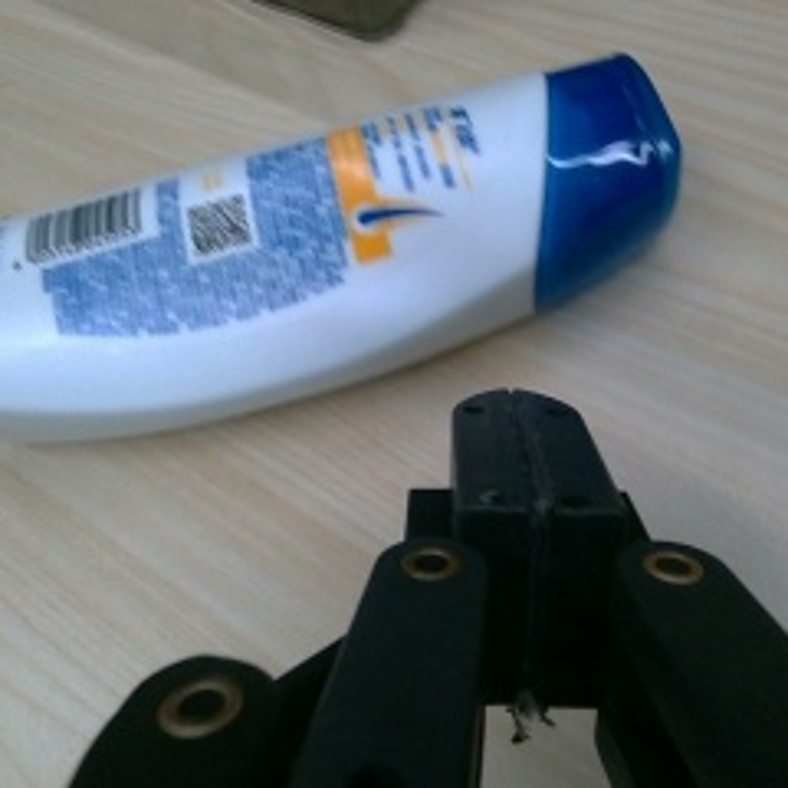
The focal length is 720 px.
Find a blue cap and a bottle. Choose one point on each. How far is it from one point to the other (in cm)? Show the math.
Blue cap: at (612, 136), depth ≈ 14.3 cm
Bottle: at (182, 303), depth ≈ 14.3 cm
Offset in the image plane ≈ 9.3 cm
Depth offset = 14.3 - 14.3 = 0.0 cm
Straight-line distance = √(offset in the image plane² + depth offset²) = √(9.3² + 0.0²) = 9.3 cm
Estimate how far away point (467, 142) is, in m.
0.146
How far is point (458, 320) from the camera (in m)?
0.149
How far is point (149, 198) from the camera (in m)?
0.148
